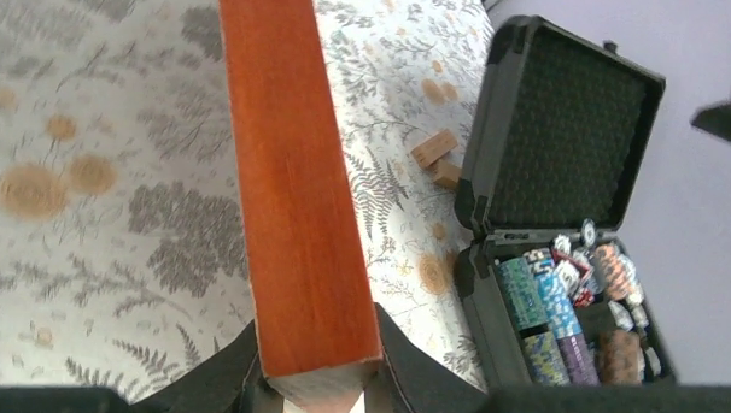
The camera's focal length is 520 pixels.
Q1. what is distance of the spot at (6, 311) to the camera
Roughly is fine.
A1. Maybe 28 cm.

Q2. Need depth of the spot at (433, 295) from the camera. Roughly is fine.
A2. 52 cm.

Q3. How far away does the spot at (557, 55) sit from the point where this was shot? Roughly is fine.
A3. Close to 55 cm.

